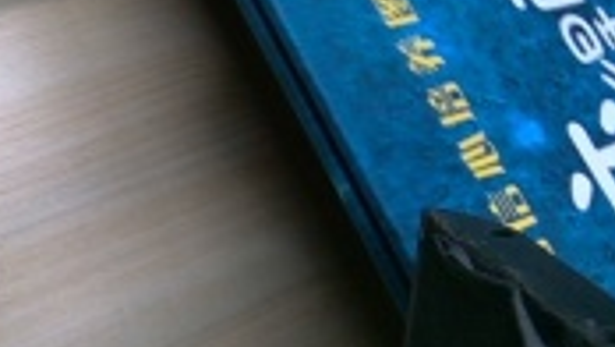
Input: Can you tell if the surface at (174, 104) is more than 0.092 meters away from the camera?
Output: Yes
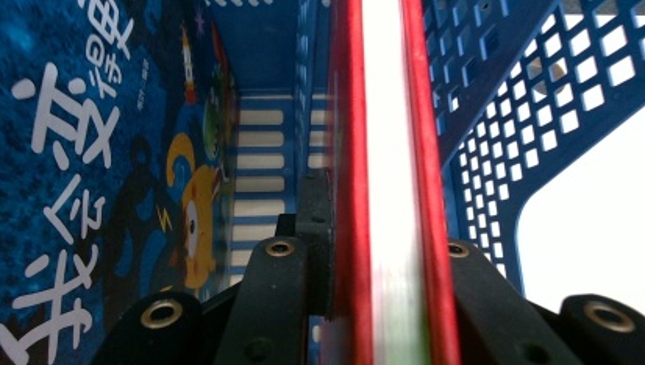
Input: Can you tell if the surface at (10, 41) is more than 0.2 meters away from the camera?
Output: No
